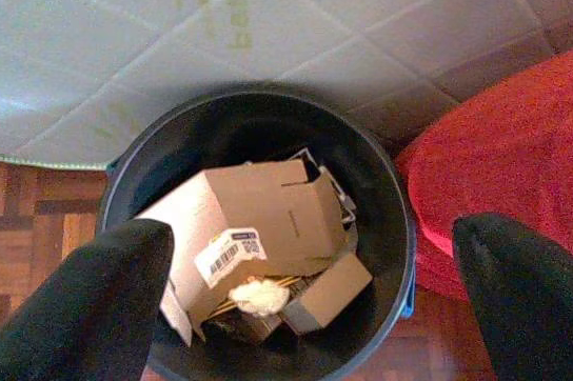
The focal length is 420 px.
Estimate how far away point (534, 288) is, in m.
0.07
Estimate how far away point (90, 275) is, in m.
0.07
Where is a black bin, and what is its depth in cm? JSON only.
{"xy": [231, 128], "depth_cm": 46.4}
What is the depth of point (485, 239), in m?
0.09
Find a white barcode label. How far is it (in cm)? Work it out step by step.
Pixel: (238, 244)
Edge pixels: (198, 270), (258, 237)
Span in pixels = sqrt((258 - 198)^2 + (270 - 237)^2) = 68 px
Actual span ≈ 8.3 cm
Distance = focal length * actual span / span in pixels = 420 * 8.3 / 68 = 51.3 cm
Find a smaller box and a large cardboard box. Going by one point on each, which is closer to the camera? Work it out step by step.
Smaller box: pixel (334, 288), depth ≈ 46.2 cm
Large cardboard box: pixel (242, 220), depth ≈ 51.9 cm
Depths: 46.2 < 51.9
Closer to the camera: smaller box
